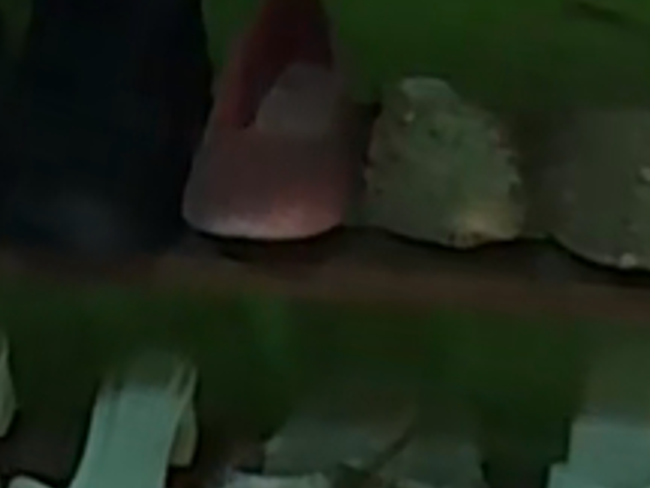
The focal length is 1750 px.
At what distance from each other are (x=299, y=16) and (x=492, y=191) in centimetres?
19.9

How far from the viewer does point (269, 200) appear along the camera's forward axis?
2.647 feet

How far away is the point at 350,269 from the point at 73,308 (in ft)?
1.459

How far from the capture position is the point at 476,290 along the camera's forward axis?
0.807 meters

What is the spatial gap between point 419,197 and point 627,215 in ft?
0.292

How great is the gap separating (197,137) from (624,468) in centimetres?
29.5

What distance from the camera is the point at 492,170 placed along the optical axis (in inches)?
31.93

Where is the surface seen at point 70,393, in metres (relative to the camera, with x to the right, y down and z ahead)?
(-0.169, 0.100, 1.157)

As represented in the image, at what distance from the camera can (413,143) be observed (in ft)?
2.679

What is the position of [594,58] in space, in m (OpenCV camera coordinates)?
(0.148, -0.102, 0.993)

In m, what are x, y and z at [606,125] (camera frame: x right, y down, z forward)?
(0.122, -0.052, 0.784)

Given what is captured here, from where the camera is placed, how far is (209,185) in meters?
0.821

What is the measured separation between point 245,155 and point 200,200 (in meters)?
0.032

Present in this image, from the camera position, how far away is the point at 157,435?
40.08 inches

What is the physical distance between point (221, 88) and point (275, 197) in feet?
0.429

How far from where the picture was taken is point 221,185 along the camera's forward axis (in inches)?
32.32

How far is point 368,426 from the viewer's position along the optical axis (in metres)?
1.048

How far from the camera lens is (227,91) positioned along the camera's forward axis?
3.007 feet
